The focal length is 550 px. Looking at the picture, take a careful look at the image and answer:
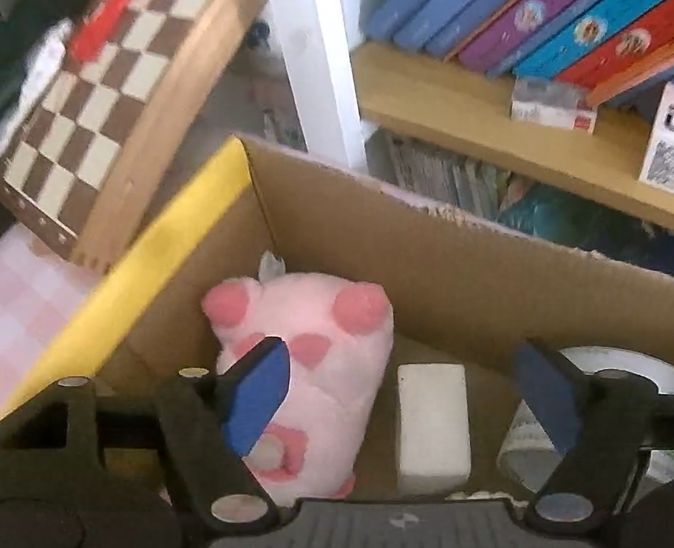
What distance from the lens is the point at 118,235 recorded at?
0.343m

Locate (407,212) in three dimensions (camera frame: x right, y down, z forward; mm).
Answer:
(26, -23, 207)

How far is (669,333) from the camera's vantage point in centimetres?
17.3

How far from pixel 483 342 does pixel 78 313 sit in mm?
171

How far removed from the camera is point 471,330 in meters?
0.238

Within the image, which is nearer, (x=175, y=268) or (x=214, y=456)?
(x=214, y=456)

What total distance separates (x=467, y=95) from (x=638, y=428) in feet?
1.015

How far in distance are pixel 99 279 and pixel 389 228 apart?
0.235 m

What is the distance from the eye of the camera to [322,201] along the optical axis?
23.1 cm

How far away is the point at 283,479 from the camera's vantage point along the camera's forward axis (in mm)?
210

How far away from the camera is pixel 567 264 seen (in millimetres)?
181

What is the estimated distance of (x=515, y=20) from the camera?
1.009ft

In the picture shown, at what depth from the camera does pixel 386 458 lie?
0.835 feet

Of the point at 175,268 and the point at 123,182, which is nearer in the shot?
the point at 175,268

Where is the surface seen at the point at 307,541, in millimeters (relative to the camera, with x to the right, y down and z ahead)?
(-4, 28, 53)

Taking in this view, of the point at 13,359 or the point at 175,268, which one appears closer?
the point at 175,268

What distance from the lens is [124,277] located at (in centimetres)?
20.4

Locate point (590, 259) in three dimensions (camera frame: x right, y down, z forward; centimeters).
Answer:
(8.6, -0.4, 17.4)

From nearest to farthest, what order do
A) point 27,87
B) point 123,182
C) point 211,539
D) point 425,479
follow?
point 211,539
point 425,479
point 123,182
point 27,87

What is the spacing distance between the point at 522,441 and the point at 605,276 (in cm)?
7.0

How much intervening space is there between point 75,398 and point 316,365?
142mm

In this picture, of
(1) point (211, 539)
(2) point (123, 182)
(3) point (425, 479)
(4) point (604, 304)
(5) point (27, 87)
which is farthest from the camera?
(5) point (27, 87)

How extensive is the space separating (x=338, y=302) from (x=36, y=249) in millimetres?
285
